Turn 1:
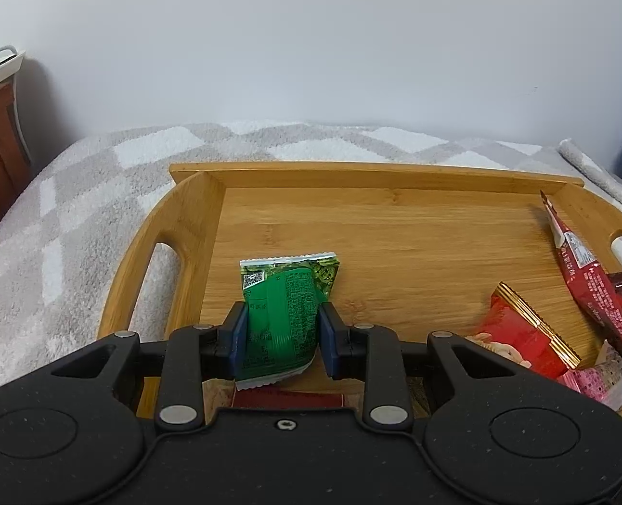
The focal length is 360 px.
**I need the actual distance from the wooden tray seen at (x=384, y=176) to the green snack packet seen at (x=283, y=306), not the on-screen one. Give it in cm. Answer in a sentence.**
The distance separating the wooden tray seen at (x=384, y=176) and the green snack packet seen at (x=283, y=306) is roughly 16.2 centimetres.

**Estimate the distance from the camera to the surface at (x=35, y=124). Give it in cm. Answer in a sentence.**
Along the camera's viewing axis, the surface at (x=35, y=124) is 38.9 centimetres out.

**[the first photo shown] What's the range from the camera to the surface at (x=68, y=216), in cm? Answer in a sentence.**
The distance from the camera to the surface at (x=68, y=216) is 25.6 centimetres.

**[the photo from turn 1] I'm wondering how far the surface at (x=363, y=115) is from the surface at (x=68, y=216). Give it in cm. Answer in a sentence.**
Taking depth into account, the surface at (x=68, y=216) and the surface at (x=363, y=115) are 35.7 centimetres apart.

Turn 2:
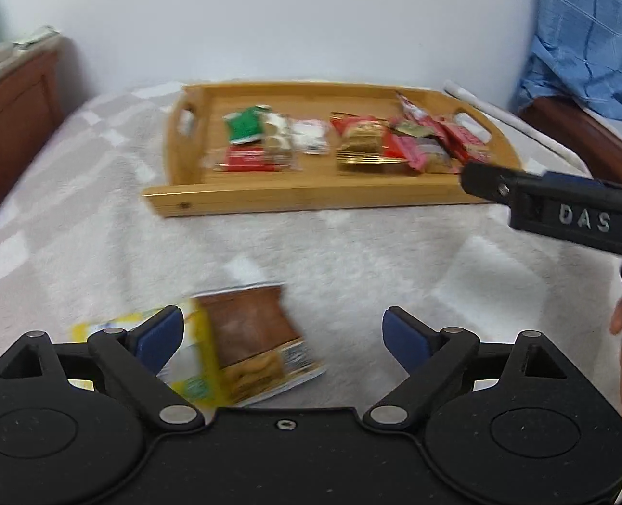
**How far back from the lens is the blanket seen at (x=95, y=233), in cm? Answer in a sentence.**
The blanket seen at (x=95, y=233) is at a depth of 25.7 centimetres.

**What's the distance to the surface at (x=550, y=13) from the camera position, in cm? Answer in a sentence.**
In this image, the depth of the surface at (x=550, y=13) is roughly 48.6 centimetres.

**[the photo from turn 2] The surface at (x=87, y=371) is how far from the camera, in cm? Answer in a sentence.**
Measured from the camera, the surface at (x=87, y=371) is 8.3 centimetres away.

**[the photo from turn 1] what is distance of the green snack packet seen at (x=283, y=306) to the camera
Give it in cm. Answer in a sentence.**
In camera coordinates, the green snack packet seen at (x=283, y=306) has a depth of 13.9 centimetres.

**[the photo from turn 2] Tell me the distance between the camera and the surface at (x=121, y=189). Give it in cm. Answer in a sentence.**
The surface at (x=121, y=189) has a depth from the camera of 29.3 centimetres.

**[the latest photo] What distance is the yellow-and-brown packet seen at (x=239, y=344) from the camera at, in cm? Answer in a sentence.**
Relative to the camera, the yellow-and-brown packet seen at (x=239, y=344) sits at a depth of 19.5 centimetres.

